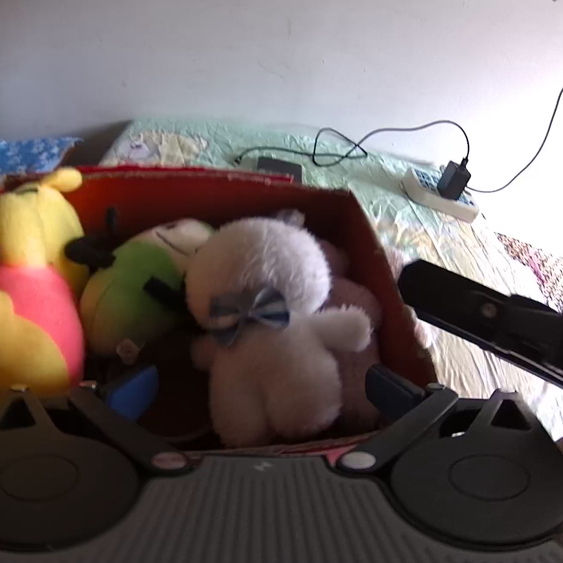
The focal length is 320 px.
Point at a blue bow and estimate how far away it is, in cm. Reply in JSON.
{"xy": [232, 311], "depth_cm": 15.3}
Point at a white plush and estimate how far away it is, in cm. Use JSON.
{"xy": [275, 382], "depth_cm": 14.3}
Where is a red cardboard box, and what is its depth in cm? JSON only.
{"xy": [147, 198], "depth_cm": 22.5}
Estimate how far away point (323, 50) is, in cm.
47.2
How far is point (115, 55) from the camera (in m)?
0.440
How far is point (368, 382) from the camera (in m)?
0.128
